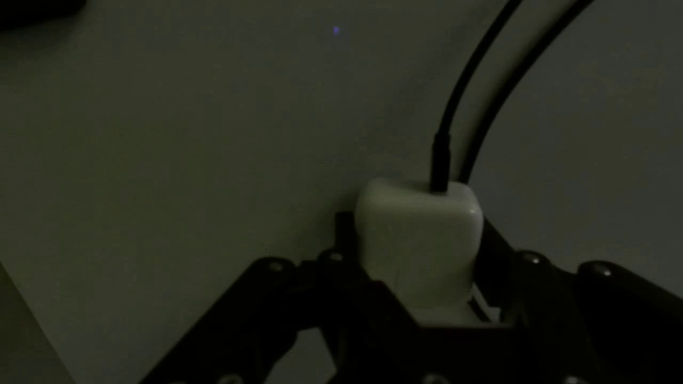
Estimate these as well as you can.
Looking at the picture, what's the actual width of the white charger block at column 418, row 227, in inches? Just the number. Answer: 1.6
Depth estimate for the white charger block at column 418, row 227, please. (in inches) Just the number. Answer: 5.4
